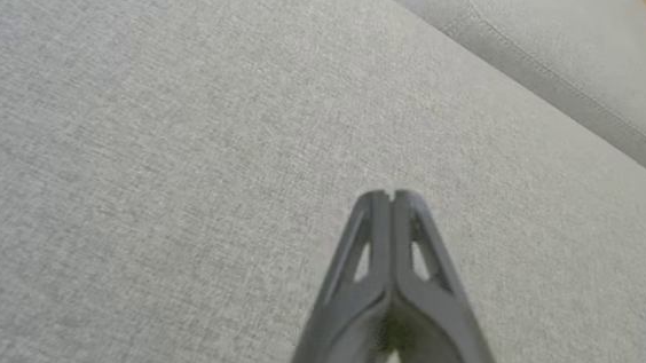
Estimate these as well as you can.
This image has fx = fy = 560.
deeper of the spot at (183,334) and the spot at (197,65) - The spot at (197,65).
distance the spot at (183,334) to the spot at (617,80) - 659mm.
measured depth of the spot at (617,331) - 261mm.
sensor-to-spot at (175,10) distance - 256mm.
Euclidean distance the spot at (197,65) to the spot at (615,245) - 250mm.
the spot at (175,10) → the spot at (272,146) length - 81mm.
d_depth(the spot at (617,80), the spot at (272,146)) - 428mm.
